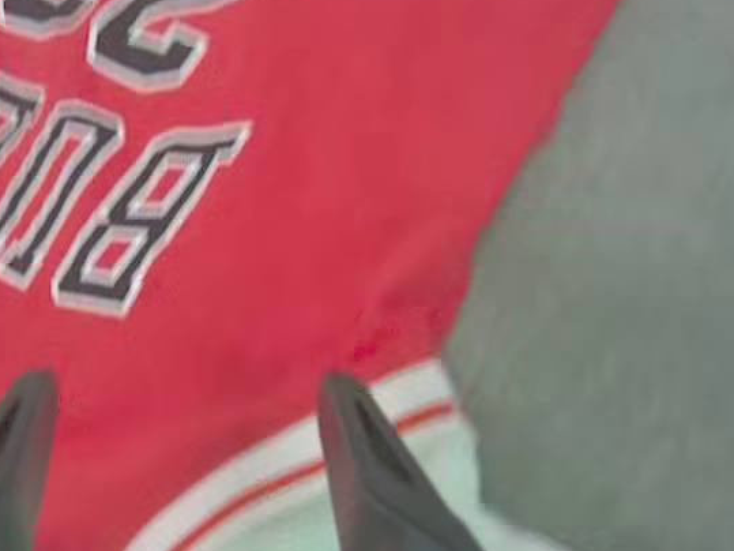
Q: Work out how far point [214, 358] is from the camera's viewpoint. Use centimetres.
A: 18 cm, roughly.
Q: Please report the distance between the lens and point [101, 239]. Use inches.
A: Looks like 7 in.
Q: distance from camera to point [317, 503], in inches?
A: 6 in, roughly.
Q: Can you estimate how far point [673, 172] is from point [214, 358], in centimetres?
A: About 12 cm, straight-line.
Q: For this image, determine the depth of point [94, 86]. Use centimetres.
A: It's roughly 20 cm from the lens.
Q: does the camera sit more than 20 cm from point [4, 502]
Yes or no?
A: No.
